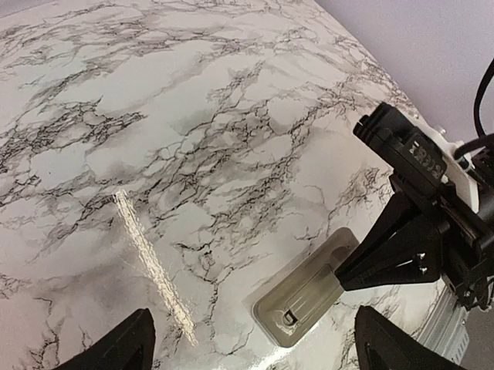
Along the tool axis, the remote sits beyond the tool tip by 8 cm.
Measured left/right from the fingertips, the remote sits 4 cm right.
